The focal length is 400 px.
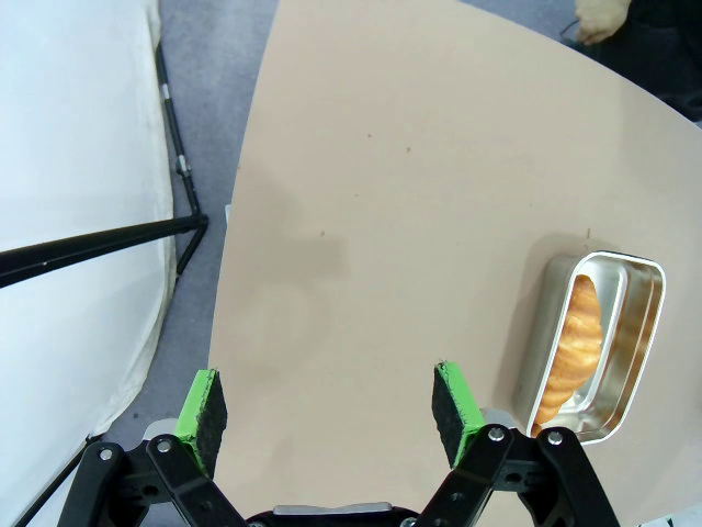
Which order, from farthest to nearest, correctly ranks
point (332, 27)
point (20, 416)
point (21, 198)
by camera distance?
1. point (20, 416)
2. point (21, 198)
3. point (332, 27)

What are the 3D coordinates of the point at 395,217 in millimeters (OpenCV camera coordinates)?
(36, -41, 314)

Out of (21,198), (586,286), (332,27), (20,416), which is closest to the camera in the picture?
(332,27)

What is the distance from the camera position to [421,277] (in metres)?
0.326

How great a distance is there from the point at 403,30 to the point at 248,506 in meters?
0.480

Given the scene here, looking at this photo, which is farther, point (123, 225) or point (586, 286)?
point (123, 225)

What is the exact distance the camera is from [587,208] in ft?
1.064

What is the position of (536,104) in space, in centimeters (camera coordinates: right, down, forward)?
(16.3, -14.4, 30.3)

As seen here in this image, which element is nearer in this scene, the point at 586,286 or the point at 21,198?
the point at 586,286

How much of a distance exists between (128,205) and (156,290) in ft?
0.941

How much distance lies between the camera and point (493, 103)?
0.986 feet

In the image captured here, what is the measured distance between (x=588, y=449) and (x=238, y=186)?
1.565 ft

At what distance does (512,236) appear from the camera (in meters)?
0.324

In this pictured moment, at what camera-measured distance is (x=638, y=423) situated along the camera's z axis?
0.387 metres

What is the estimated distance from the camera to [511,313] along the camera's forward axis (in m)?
0.339

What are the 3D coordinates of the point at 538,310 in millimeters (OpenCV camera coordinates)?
(174, 38, 340)

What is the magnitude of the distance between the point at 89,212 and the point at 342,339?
0.742 meters

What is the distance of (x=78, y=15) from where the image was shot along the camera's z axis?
61.8 centimetres

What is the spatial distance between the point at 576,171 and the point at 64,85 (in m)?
0.910

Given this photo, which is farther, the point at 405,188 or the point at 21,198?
the point at 21,198

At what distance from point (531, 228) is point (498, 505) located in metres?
0.319

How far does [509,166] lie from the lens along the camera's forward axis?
0.312 metres

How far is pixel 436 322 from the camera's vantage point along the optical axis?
1.097ft
